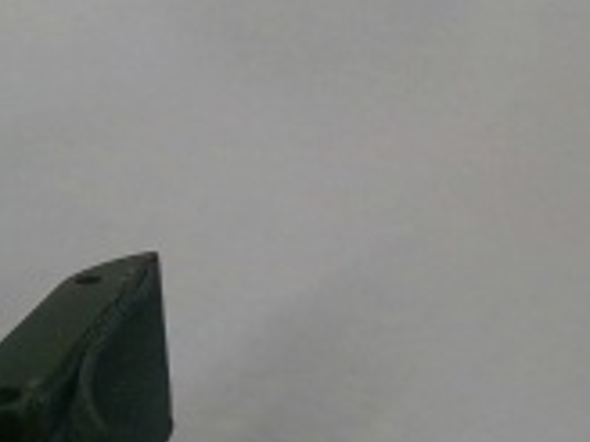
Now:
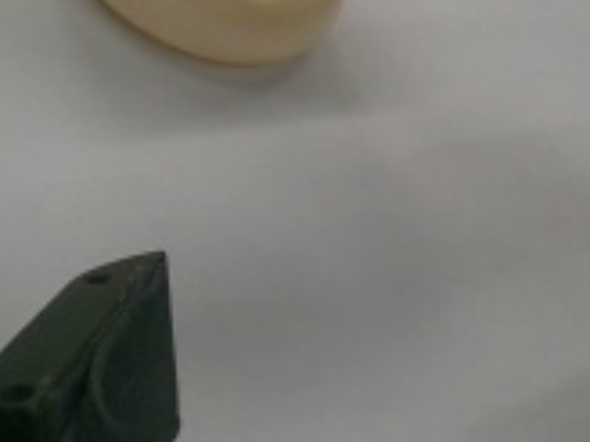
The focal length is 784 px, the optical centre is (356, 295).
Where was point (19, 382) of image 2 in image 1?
on the gripper
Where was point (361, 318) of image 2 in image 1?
[382, 21]
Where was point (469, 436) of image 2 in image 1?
[515, 114]
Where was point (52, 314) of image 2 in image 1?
on the gripper
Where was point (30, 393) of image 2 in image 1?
on the gripper
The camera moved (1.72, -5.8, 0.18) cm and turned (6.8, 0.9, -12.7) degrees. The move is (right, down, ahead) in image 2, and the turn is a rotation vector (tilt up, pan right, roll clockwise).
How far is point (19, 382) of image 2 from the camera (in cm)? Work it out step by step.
Match in image 1: it moves with the camera, so can't triangulate
Depth ≈ 6.7 cm
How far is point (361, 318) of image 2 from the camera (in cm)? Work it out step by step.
Match in image 1: (382, 21)
Lens distortion: small
Without the rotation = (382, 21) rotated by (-6.8, -0.9, 12.7) degrees = (417, 132)
Parallax in y = 132 - 318 = -186 px
Pixels from centre = 132 - 295 = -163 px
Depth = (focal length * move down - pixels from centre * move ahead) / parallax = (784 * (-5.8) - (-163) * 0.18) / (-186) = (-4547.2 - (-29.34)) / (-186) = -4517.86 / (-186) = 24.3 cm
